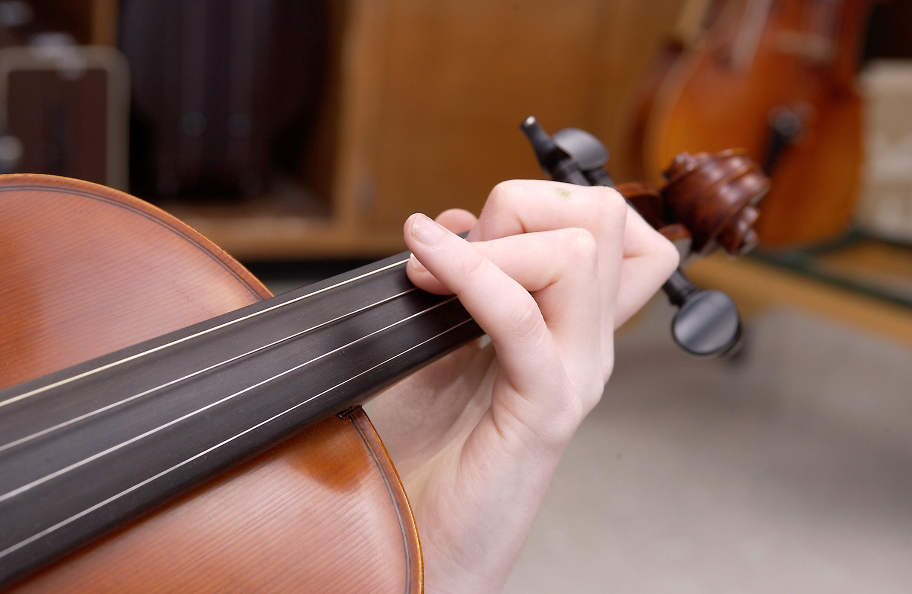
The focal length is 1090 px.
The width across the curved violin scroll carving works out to 43 mm.
